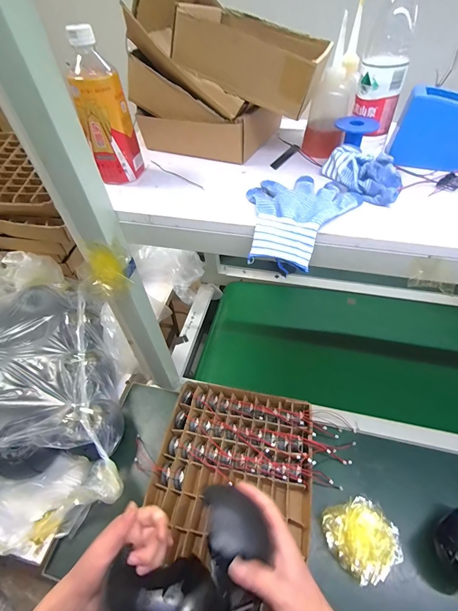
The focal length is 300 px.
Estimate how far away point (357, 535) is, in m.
0.494
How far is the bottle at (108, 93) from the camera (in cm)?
42.4
